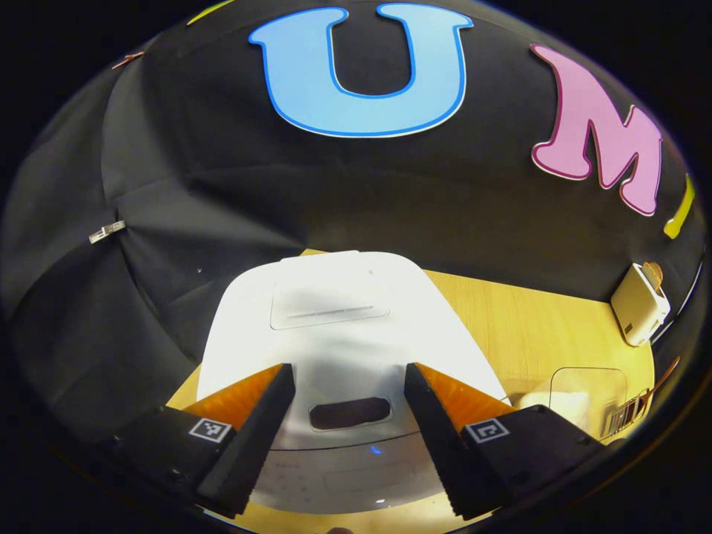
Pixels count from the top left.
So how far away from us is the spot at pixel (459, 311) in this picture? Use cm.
46.3 centimeters
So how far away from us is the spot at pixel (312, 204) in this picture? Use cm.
45.2 centimeters
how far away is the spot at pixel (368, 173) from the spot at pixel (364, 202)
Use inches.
2.6 inches
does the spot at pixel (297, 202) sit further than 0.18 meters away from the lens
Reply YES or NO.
YES
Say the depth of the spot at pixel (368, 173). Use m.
0.366 meters
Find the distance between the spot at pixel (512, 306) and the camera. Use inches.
18.3 inches
